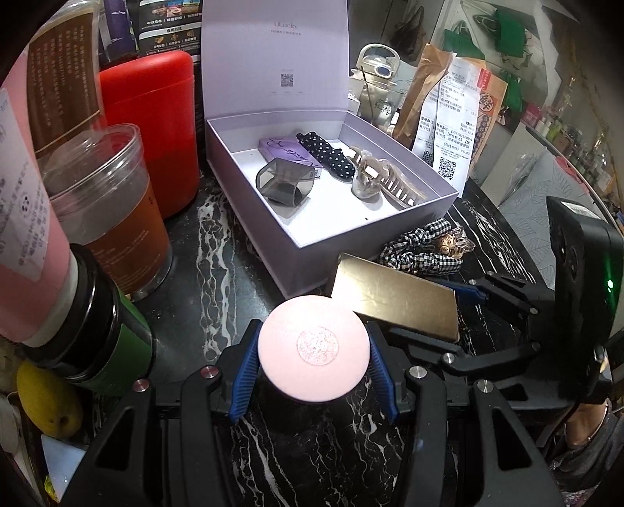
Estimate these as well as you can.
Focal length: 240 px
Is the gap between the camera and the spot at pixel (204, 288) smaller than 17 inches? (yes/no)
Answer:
Yes.
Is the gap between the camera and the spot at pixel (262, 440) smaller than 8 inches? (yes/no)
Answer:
Yes.
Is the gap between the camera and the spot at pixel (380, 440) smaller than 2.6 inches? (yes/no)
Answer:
No.
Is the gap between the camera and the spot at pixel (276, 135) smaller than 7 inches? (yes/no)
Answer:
No.
